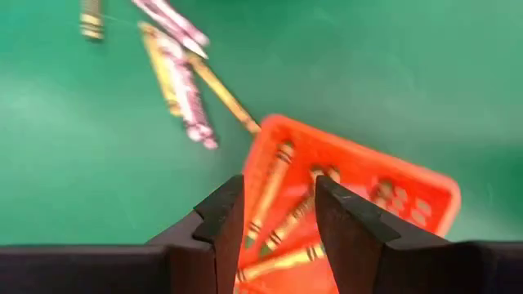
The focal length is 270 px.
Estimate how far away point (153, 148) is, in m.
0.225
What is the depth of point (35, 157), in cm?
24.3
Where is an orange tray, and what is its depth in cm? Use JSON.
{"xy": [427, 192], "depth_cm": 16.0}
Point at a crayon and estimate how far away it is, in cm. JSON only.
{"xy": [286, 151], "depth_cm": 19.9}
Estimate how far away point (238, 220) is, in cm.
8.6
